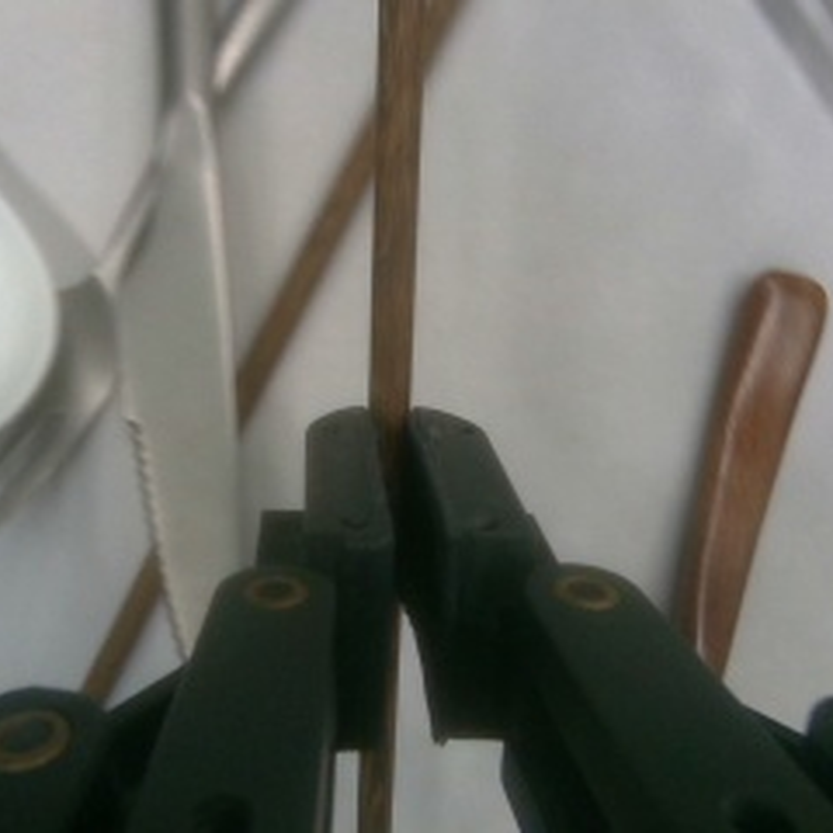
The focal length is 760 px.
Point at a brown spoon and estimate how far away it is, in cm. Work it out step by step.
Position in the image: (775, 341)
Opposite edges: (704, 459), (771, 478)
Apparent size = sqrt((771 - 704)**2 + (478 - 459)**2) = 70 px
True size ~ 1.3 cm
Distance = focal length * true size / apparent size = 760 * 1.3 / 70 = 14.1 cm
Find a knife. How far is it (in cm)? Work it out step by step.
Position in the image: (178, 359)
Opposite edges: (121, 330), (228, 322)
Apparent size = sqrt((228 - 121)**2 + (330 - 322)**2) = 107 px
True size ~ 2.0 cm
Distance = focal length * true size / apparent size = 760 * 2.0 / 107 = 14.2 cm
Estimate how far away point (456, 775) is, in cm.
15.4
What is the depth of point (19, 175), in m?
0.155
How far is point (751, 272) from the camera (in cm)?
15.8
